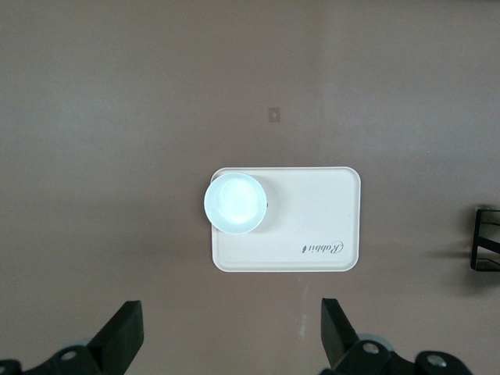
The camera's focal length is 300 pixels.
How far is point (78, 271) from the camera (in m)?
0.652
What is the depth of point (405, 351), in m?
0.662
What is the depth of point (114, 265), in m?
0.650
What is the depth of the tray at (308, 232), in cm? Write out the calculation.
Physical span ≈ 21.9 cm
Edges: (286, 168), (286, 271)
Apparent span = 271 - 168 = 103 px
Depth = focal length × physical span / apparent span = 300 × 21.9 / 103 = 63.8 cm
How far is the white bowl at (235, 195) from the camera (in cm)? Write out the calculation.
Physical span ≈ 12.1 cm
Edges: (204, 203), (266, 203)
Apparent span = 266 - 204 = 62 px
Depth = focal length × physical span / apparent span = 300 × 12.1 / 62 = 58.5 cm
